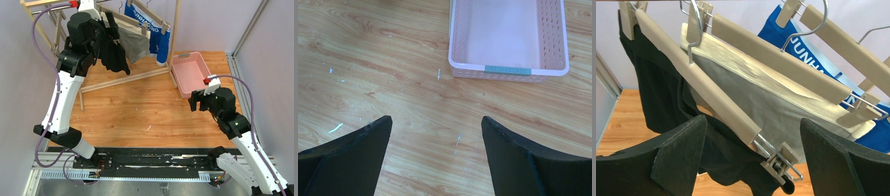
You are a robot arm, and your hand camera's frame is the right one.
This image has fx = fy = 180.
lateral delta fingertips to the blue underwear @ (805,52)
right by 9.2 centimeters
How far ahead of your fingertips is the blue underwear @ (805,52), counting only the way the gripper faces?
~18.5 centimeters
